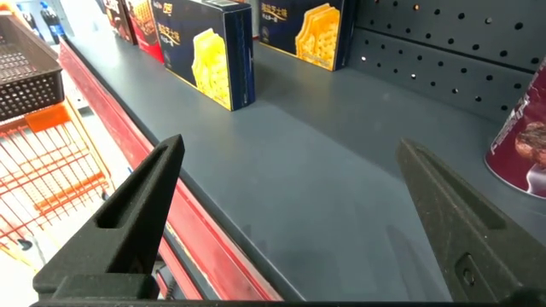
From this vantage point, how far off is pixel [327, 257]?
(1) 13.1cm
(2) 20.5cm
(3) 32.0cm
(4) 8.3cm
(2) 20.5cm
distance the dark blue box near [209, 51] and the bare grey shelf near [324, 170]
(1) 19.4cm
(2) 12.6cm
(1) 19.4cm
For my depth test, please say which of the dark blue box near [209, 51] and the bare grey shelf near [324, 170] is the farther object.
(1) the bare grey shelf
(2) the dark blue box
(2) the dark blue box
